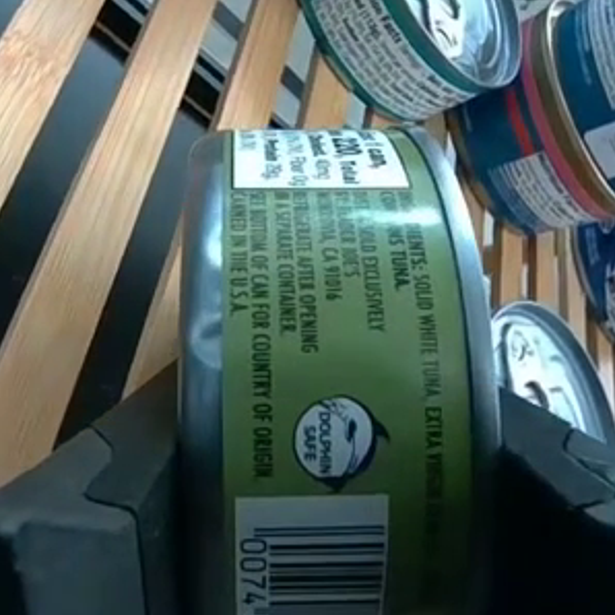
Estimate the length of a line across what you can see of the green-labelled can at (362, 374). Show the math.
Real span ≈ 3.4 cm
Edges: (182, 374), (492, 374)
Apparent span = 492 − 182 = 310 px
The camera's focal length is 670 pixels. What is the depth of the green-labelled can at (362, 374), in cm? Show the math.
Depth = focal length × real span / apparent span = 670 × 3.4 / 310 = 7.3 cm
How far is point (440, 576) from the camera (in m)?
0.07
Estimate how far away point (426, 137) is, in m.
0.10
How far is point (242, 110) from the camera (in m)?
0.18
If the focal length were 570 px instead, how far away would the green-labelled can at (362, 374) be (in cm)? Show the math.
Depth = focal length × real span / apparent span = 570 × 3.4 / 310 = 6.3 cm
